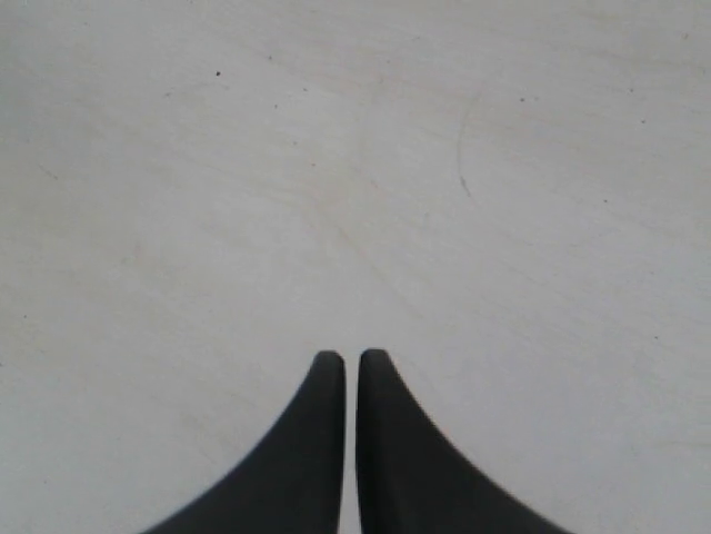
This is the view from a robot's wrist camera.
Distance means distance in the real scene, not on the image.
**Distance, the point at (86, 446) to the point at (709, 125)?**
approx. 24.7 cm

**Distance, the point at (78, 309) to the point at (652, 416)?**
approx. 20.9 cm

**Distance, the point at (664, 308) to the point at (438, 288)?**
approx. 6.8 cm

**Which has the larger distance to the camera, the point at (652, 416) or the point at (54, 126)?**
the point at (54, 126)

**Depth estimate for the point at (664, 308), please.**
approx. 16.7 cm

